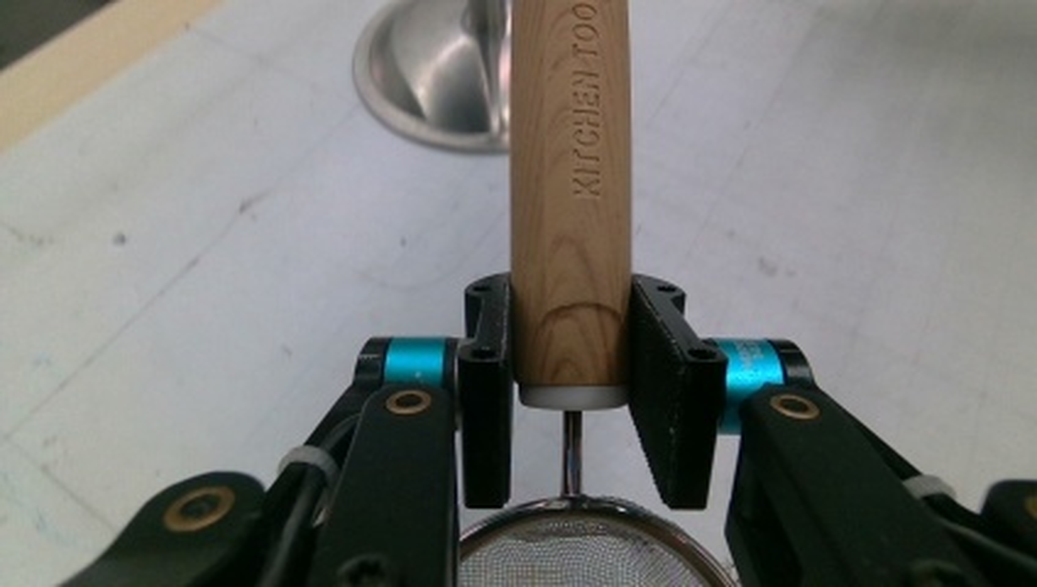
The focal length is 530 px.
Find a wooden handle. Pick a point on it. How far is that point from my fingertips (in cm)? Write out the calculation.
Where the fingertips would meet: at (564, 328), depth ≈ 11.4 cm
Wooden handle: at (571, 35), depth ≈ 9.4 cm
Ahead = object depth − fingertip depth = 9.4 − 11.4 = -2.0 cm
Right of the fingertips ≈ 0.0 cm
Down from the fingertips ≈ -5.3 cm
Total distance = √(ahead² + right² + down²) = √((-2.0)² + 0.0² + (-5.3)²) = 5.7 cm
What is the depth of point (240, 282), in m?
0.223
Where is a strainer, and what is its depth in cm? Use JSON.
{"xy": [571, 541], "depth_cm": 9.2}
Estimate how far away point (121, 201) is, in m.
0.243
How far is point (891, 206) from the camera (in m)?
0.241
